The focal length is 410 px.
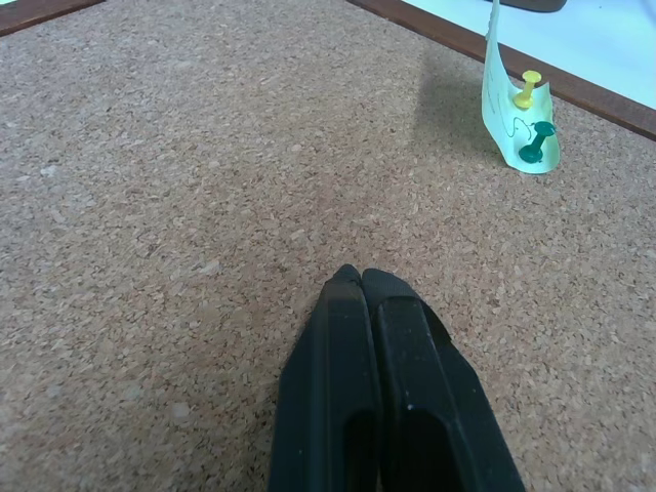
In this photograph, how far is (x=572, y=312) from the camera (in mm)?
108

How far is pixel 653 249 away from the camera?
0.124 meters

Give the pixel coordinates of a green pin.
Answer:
[532,146]

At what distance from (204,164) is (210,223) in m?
0.024

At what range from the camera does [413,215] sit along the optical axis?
4.83 inches

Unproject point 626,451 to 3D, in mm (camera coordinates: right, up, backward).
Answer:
(66, -45, -88)

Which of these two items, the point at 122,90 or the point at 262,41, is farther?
the point at 262,41

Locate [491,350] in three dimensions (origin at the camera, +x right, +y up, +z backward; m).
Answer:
(0.041, -0.025, -0.099)

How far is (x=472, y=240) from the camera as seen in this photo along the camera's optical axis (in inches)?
4.70

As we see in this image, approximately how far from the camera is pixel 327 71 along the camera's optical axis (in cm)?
16.3

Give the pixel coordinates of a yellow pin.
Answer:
(528,85)

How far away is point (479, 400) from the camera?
0.062 metres

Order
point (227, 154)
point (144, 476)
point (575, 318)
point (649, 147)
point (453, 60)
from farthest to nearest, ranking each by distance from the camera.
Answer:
point (453, 60), point (649, 147), point (227, 154), point (575, 318), point (144, 476)

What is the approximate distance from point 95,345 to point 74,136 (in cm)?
7.5

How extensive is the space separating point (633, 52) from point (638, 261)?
0.573ft

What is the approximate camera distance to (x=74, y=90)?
0.466 feet

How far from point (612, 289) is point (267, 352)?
0.098m

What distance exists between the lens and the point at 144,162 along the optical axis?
12.5 centimetres

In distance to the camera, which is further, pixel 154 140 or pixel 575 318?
pixel 154 140
